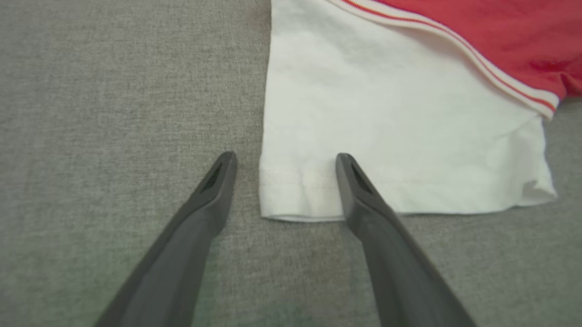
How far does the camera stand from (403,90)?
122 mm

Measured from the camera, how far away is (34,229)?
0.250ft

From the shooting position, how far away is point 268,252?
0.291 ft

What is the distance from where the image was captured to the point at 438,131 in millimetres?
117

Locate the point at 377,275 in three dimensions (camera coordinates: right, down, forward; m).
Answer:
(0.023, 0.030, 0.070)

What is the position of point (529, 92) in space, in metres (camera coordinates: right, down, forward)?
(0.119, -0.035, 0.123)

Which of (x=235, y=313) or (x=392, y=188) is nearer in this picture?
(x=235, y=313)

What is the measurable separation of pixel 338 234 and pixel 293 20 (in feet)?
0.335

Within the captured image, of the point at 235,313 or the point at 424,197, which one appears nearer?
the point at 235,313

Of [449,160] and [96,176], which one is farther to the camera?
[449,160]

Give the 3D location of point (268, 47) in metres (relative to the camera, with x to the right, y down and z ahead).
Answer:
(-0.012, -0.060, 0.125)

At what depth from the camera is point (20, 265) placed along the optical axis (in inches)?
2.84

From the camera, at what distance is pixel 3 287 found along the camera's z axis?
69 millimetres

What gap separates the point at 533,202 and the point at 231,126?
5.36 inches

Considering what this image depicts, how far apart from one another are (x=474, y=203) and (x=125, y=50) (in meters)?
0.170

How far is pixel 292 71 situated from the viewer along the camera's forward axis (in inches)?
4.56

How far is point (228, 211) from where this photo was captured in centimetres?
8.6

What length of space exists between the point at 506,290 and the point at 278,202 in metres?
0.097

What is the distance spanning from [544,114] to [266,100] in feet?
0.444

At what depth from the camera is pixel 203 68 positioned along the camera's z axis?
113 mm

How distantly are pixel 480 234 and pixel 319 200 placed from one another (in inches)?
2.76
